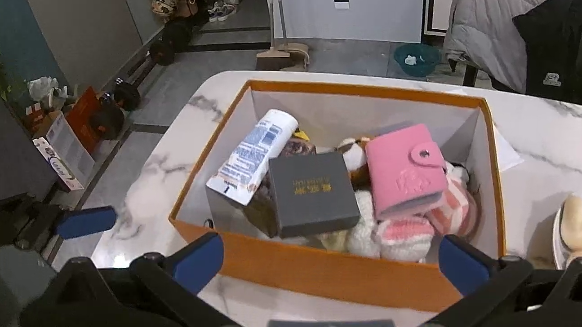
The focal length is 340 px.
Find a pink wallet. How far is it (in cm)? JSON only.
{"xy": [406, 164], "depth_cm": 34.2}
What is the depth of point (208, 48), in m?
2.332
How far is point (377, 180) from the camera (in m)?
0.344
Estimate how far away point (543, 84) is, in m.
0.753
